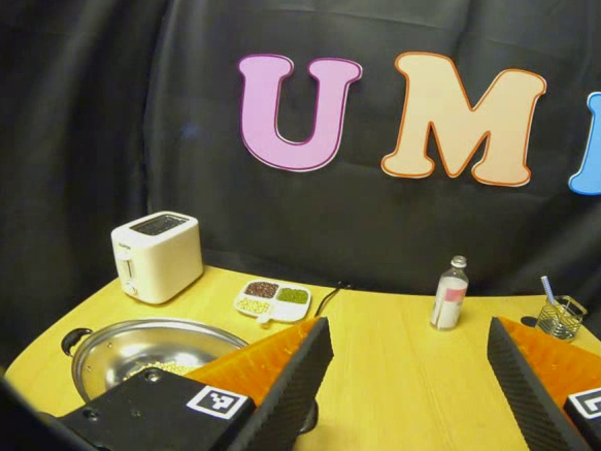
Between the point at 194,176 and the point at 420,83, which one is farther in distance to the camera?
the point at 194,176

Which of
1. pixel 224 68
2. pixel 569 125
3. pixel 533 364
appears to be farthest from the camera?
pixel 224 68

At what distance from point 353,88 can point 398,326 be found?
1.923 ft

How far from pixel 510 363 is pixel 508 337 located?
14 millimetres

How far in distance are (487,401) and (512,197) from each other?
51.1 centimetres

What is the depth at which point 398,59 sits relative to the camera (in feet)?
1.959

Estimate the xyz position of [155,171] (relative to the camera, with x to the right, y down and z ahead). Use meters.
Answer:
(-0.426, -0.150, 0.871)

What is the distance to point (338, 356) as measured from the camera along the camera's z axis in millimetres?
562

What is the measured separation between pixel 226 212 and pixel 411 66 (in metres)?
0.599

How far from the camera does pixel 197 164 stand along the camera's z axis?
0.835 m

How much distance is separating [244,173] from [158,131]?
12.04 inches

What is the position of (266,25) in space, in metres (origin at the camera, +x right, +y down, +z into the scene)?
(-0.125, -0.530, 0.668)

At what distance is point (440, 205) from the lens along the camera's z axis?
68.6cm

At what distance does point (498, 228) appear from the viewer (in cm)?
66.5

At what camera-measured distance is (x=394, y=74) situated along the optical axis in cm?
61.5

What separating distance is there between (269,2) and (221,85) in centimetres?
26.3

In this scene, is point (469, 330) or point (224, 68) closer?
point (469, 330)

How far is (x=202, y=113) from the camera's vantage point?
787 millimetres

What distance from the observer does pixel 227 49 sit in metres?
0.716

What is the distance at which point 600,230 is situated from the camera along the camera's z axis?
22.72 inches

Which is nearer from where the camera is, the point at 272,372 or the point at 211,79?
the point at 272,372

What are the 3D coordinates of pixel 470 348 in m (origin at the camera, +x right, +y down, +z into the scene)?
(0.308, 0.289, 0.550)

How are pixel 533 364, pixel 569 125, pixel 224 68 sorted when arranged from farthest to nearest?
pixel 224 68, pixel 569 125, pixel 533 364
